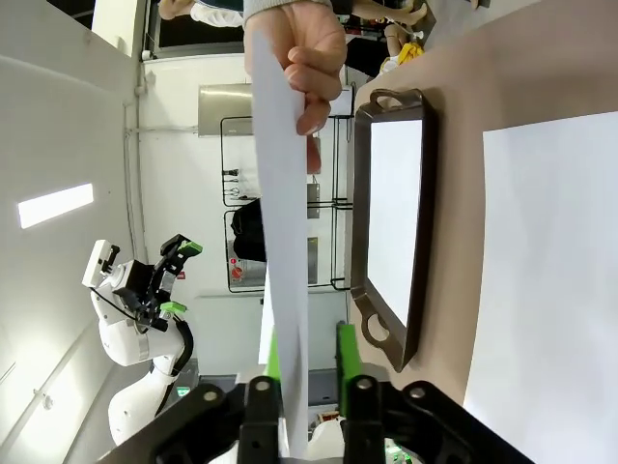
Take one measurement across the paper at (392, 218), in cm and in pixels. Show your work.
True span ~ 29.7 cm
Opposite edges: (389, 307), (397, 122)
Apparent span = sqrt((397 - 389)**2 + (307 - 122)**2) = 185 px
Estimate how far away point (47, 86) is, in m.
1.940
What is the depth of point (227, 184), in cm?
427.6
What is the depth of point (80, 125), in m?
2.569
